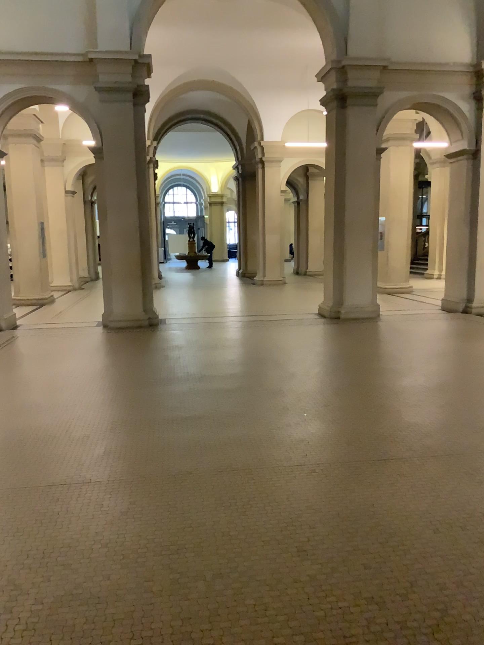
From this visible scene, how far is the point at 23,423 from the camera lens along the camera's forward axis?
4449 mm

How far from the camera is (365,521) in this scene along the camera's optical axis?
2.91 metres

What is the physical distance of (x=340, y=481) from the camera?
3.40 metres

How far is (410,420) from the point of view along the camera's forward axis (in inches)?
173

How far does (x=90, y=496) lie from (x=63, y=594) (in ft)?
2.96

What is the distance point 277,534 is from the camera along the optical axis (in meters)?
2.81

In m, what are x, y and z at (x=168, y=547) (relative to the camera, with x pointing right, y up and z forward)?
(-0.36, -1.17, 2.69)

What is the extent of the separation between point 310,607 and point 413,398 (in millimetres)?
2950

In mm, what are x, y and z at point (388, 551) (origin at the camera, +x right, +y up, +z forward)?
(723, -1161, 2625)

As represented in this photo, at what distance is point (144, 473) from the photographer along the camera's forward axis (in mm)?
3535

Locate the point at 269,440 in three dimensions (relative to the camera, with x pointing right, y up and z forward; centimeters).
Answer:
(22, -96, 407)

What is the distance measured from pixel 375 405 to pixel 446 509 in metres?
1.74

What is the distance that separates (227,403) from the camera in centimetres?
488

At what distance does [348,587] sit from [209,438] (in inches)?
75.4

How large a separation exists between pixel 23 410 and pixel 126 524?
227cm

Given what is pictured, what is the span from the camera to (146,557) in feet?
8.57

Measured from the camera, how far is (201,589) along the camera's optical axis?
7.78 ft
